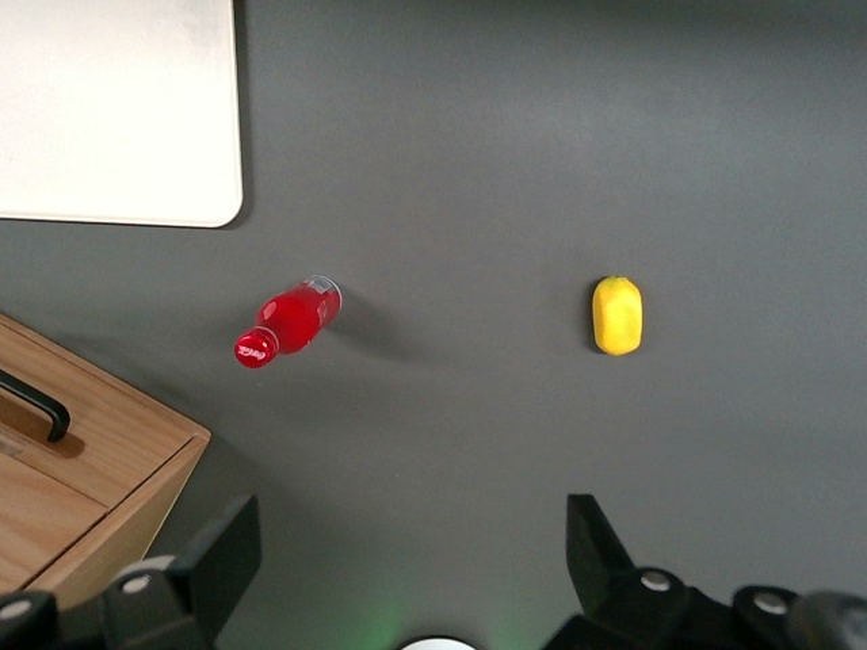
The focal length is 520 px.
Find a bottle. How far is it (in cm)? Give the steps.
Position in the image: (293, 317)
Edge pixels: (267, 301), (307, 344)
Apparent span = sqrt((307 - 267)**2 + (344 - 301)**2) = 59 px
Real span ~ 5.0 cm
Distance from the camera = focal length * real span / apparent span = 520 * 5.0 / 59 = 44.1 cm
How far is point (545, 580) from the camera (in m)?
0.650
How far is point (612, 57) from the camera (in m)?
0.495
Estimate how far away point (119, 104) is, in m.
0.515
